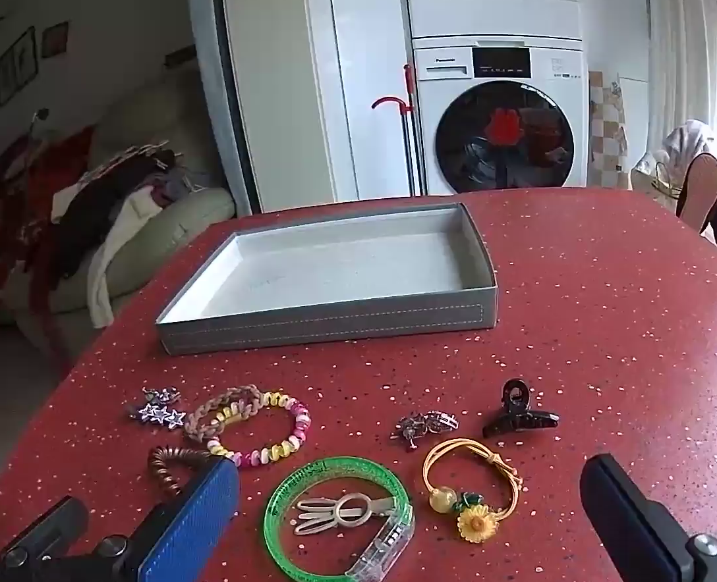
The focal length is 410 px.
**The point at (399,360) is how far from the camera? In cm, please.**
It's 28.7 cm away.

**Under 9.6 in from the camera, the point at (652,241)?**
no

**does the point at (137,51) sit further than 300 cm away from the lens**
no

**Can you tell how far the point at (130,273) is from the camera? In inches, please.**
Depth: 41.3 in.

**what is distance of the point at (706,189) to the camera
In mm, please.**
Maybe 694 mm.

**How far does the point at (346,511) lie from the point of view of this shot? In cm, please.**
Roughly 18.1 cm.

